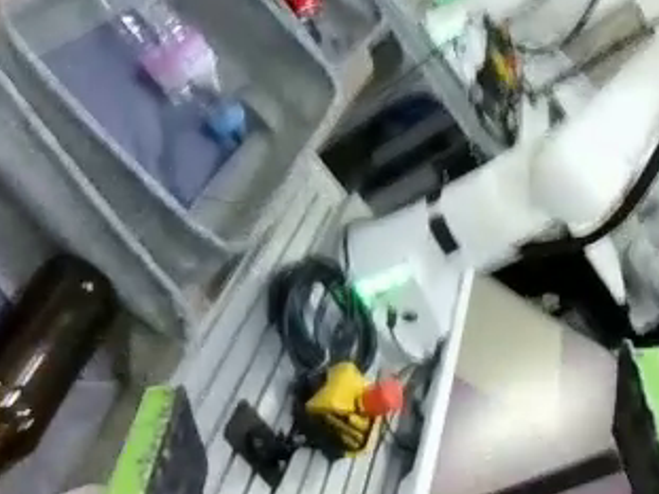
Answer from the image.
Depth to point 393,7, please.
186.1 centimetres

So how far away from us is point 405,342 in this picture?
102.4 centimetres

Tell me the distance from the viewpoint to point 132,389.
44.7 centimetres

Depth-wise, point 588,348 or point 571,454: which comes first?
point 571,454

Next, the distance between point 571,454 and point 405,342.
30.1 centimetres

Along the viewing direction, how far away is point 505,160?
92.1 centimetres

